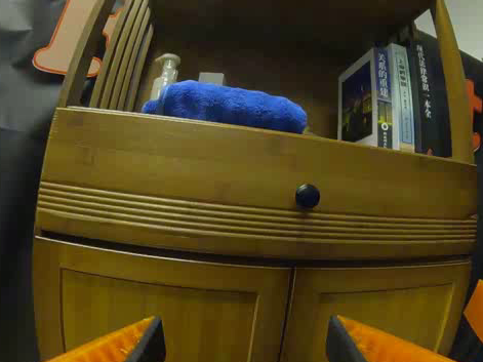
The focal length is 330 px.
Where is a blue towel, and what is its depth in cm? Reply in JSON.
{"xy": [227, 107], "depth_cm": 35.6}
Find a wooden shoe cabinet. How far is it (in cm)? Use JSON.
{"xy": [257, 164], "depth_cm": 31.8}
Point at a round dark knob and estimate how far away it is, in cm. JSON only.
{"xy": [307, 197], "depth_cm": 30.8}
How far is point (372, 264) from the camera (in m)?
0.327
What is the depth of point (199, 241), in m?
0.296
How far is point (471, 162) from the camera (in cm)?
37.3
